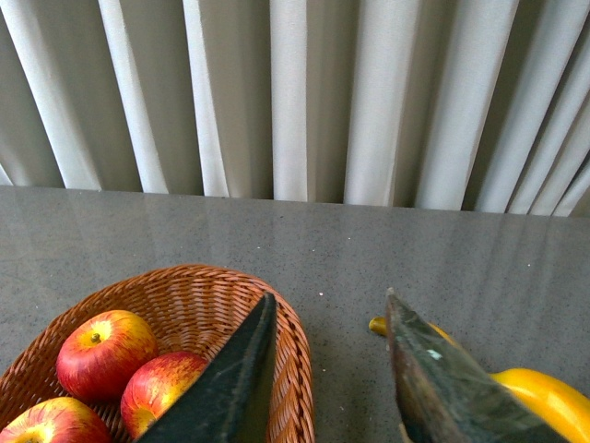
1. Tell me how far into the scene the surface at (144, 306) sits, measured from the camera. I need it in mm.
387 mm
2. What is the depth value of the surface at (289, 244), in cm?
56.4 cm
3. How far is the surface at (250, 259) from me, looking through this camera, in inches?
20.9 in
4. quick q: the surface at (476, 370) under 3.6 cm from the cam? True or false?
false
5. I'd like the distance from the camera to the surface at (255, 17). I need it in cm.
56.4 cm
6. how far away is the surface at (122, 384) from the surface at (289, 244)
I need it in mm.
319 mm
